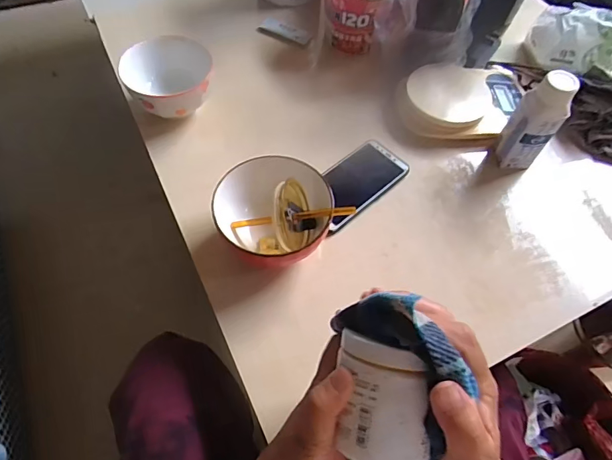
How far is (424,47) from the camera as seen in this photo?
0.649m

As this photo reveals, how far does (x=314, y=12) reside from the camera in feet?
2.654

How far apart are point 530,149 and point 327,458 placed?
486mm

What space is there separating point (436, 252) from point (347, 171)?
0.525 ft

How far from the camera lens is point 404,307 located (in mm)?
263

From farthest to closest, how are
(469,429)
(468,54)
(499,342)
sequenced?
1. (468,54)
2. (499,342)
3. (469,429)

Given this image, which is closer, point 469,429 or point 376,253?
point 469,429

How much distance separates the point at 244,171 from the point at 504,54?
0.578 m

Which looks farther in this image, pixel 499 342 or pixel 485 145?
pixel 485 145

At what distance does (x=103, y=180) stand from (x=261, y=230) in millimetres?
866

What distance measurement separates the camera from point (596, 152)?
2.103ft

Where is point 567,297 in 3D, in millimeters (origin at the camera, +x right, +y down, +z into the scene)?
(321, 83, 533)

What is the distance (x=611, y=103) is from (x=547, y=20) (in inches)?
7.48

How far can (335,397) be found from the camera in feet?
0.913

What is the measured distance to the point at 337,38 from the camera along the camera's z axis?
0.725 meters

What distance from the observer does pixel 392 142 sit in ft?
2.124

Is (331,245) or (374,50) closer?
(331,245)

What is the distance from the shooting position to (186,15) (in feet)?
2.752

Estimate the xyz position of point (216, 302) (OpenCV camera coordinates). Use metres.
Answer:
(-0.103, 0.083, 0.486)

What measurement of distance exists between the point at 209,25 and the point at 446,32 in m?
0.459

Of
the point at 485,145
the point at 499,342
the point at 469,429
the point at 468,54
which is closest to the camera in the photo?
the point at 469,429

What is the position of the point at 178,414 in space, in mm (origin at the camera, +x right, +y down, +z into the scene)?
(-141, 204, 463)

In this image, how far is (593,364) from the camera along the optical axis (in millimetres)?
771
